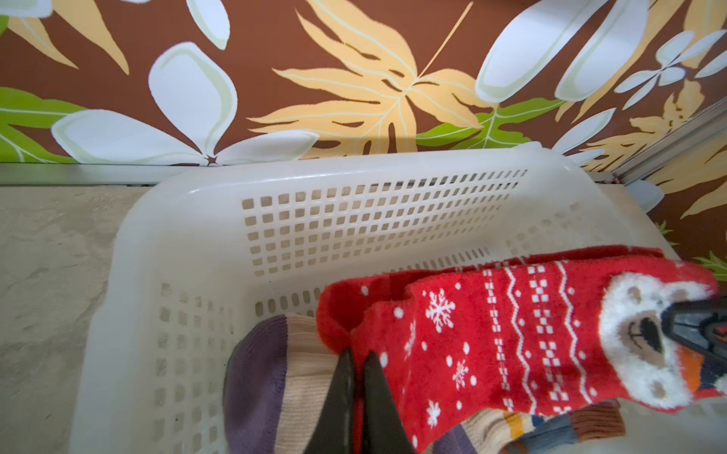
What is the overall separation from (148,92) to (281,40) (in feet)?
0.382

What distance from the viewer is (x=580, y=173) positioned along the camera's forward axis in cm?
23.7

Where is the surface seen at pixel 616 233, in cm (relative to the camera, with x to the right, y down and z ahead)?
(21.7, 0.8, 21.6)

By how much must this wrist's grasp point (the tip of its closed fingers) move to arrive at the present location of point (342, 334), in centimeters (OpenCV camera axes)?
(-0.8, -0.7, 1.1)

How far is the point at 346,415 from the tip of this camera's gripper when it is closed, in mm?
31

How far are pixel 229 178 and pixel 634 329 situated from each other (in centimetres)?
22.9

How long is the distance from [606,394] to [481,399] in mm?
66

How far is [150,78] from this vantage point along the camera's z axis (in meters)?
0.198

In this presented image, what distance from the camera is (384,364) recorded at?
0.311 feet

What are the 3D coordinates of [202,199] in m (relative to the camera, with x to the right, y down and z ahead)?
(-0.082, -0.011, 0.132)

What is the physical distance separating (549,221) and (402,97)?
18.9cm

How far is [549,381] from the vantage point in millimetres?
133

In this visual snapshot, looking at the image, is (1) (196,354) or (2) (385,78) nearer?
(1) (196,354)

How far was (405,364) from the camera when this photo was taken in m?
0.104

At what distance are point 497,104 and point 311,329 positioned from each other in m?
0.304

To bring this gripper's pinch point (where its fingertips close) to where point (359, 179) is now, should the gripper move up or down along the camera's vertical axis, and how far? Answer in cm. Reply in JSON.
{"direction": "up", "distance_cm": 7.7}

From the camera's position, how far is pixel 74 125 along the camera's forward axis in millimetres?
216

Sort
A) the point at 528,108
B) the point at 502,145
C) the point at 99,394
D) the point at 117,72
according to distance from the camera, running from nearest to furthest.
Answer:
the point at 99,394
the point at 117,72
the point at 528,108
the point at 502,145

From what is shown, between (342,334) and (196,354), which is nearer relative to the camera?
(342,334)

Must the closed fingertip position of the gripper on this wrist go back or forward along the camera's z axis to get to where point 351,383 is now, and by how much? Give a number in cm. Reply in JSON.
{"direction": "back", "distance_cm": 1.8}

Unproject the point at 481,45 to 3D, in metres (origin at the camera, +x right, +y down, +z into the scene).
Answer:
(0.111, -0.152, 0.233)

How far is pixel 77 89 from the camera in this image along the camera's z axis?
0.194m

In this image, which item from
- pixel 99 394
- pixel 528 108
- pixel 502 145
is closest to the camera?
pixel 99 394

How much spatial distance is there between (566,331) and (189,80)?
30.6 centimetres

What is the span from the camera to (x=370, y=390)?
0.074 meters

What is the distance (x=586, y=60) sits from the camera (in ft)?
0.892
